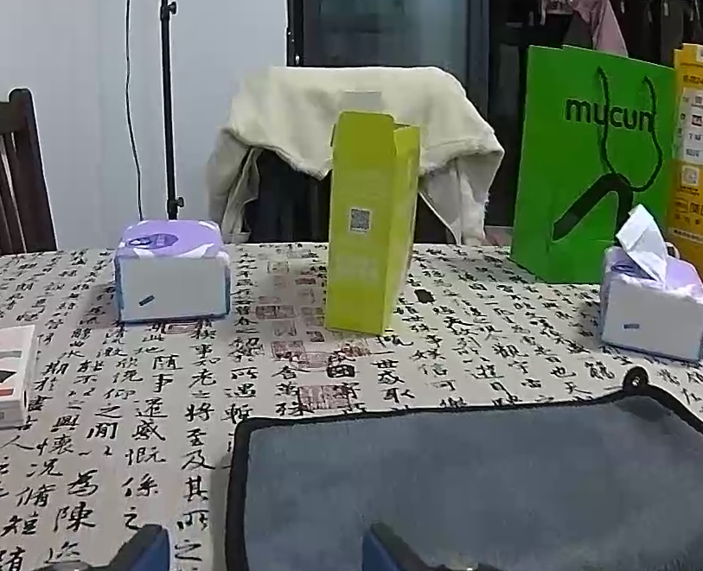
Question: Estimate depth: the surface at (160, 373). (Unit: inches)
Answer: 18.1

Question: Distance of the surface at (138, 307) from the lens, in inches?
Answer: 21.5

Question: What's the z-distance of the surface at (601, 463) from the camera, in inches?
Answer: 13.4

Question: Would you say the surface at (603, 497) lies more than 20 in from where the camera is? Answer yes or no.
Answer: No.

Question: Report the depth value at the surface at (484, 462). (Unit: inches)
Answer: 13.5

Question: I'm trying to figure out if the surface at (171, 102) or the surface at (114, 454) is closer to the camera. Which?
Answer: surface at (114, 454)

